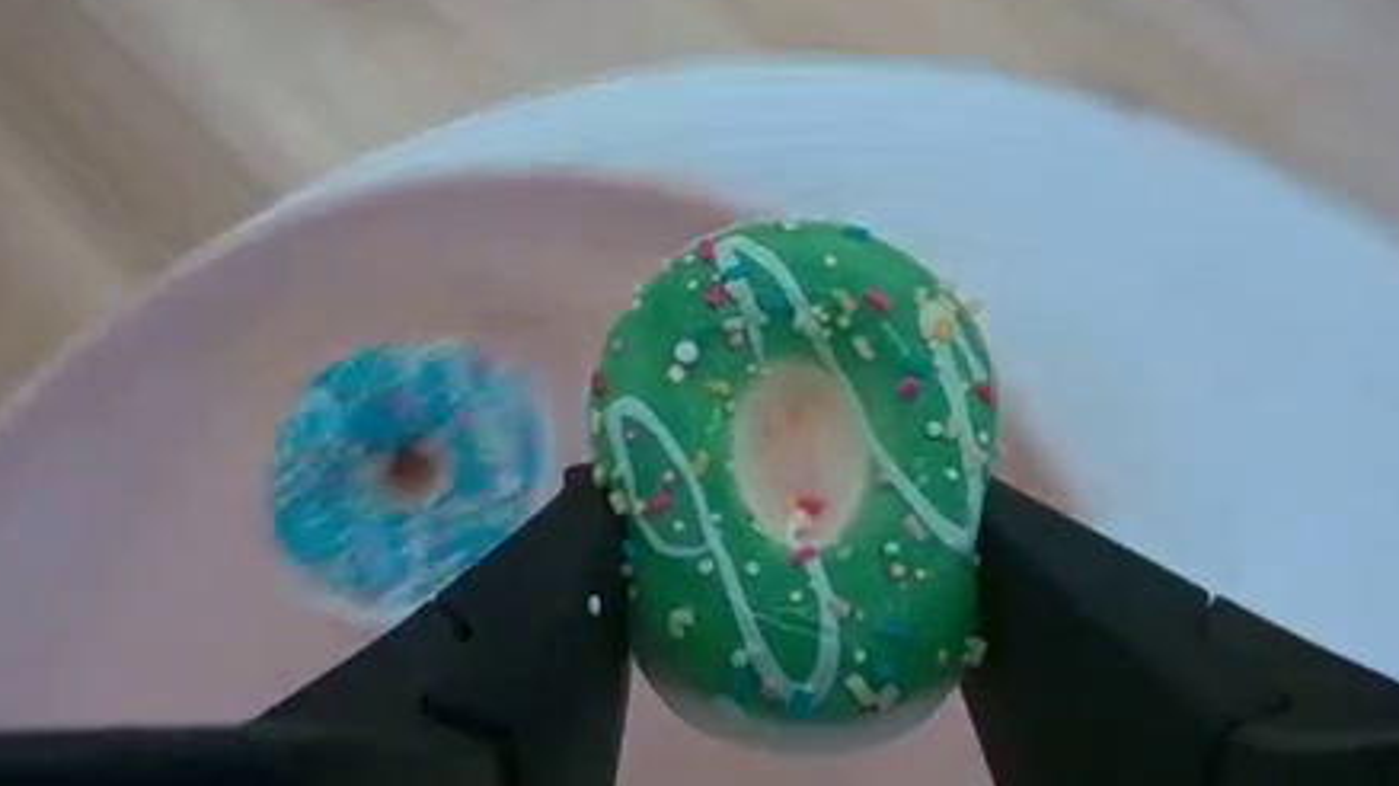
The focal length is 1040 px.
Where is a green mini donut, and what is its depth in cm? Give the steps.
Position in the image: (793, 388)
Opposite edges: (792, 225), (792, 742)
Size in the image = 742 - 225 = 517 px
Real size ≈ 4.7 cm
Distance = focal length × real size / size in the image = 1040 × 4.7 / 517 = 9.5 cm
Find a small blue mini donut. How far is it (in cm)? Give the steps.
Position in the image: (410, 464)
Opposite edges: (285, 555), (516, 374)
Size in the image = √((516 - 285)² + (555 - 374)²) = 293 px
Real size ≈ 4.6 cm
Distance = focal length × real size / size in the image = 1040 × 4.6 / 293 = 16.3 cm
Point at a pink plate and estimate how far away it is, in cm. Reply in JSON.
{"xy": [84, 605], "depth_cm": 16.9}
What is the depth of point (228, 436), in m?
0.180
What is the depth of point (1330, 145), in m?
0.216
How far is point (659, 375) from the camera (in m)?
0.094
